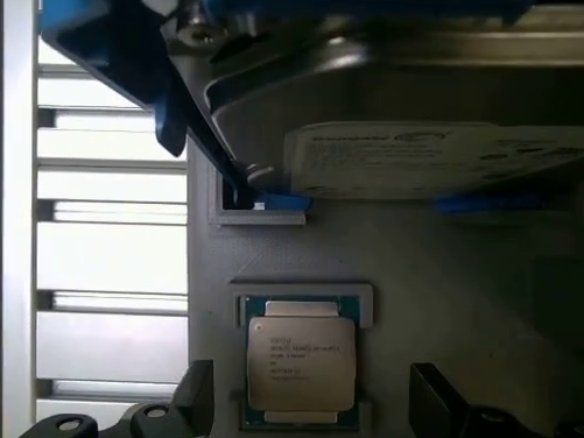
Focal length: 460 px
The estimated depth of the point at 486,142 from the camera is 0.080 m.
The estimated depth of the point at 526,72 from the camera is 0.049 m.
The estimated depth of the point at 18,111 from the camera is 0.195 m.
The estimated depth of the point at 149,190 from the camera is 0.196 m.
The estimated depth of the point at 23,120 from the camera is 0.195 m.
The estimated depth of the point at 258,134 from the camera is 0.074 m.
